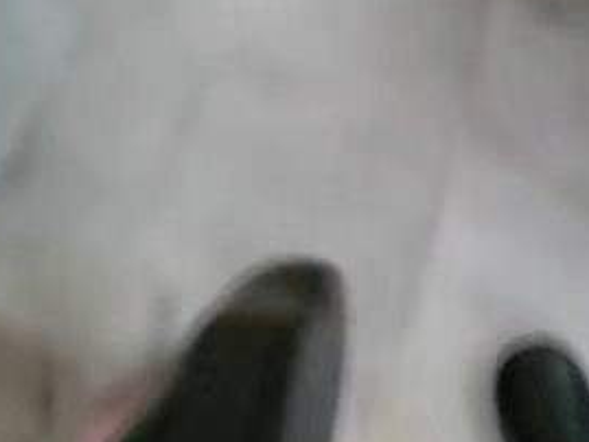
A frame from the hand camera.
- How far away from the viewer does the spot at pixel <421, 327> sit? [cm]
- 66.2 centimetres
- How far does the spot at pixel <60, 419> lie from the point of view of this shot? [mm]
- 736 millimetres
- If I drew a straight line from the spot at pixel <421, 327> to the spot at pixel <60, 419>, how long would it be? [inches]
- 11.6 inches
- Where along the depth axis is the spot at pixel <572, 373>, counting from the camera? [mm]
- 583 millimetres
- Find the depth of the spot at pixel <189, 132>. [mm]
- 776 millimetres
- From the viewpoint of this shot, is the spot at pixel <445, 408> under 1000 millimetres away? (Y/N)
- Y
